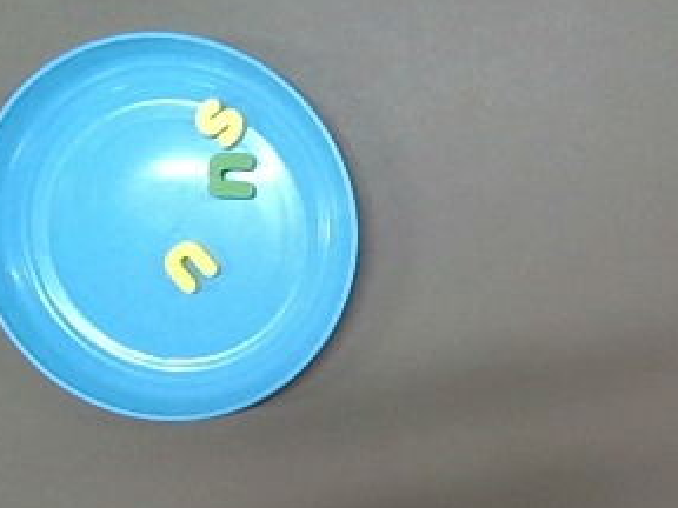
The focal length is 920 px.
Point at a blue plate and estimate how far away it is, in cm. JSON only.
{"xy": [165, 210], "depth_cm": 48.3}
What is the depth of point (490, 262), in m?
0.499
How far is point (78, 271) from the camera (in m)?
0.486
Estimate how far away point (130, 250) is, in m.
0.485
